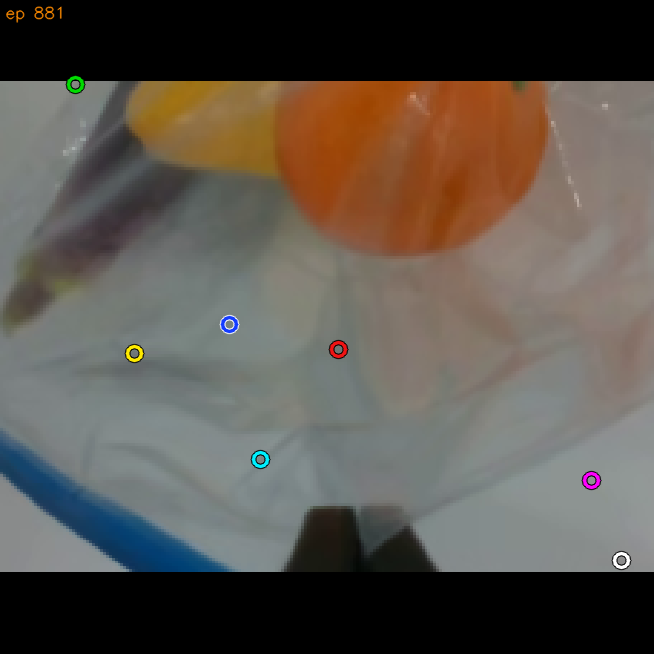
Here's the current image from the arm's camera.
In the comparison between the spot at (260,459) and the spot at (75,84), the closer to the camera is the spot at (260,459).
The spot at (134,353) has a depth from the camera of 30.5 centimetres.
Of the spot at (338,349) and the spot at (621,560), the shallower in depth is the spot at (621,560).
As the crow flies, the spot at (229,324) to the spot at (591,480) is 15.3 centimetres.
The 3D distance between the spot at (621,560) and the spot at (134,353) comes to 20.5 centimetres.
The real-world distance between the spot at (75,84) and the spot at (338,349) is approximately 18.6 centimetres.
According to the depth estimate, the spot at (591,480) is 24.5 centimetres from the camera.
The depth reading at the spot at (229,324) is 29.8 centimetres.
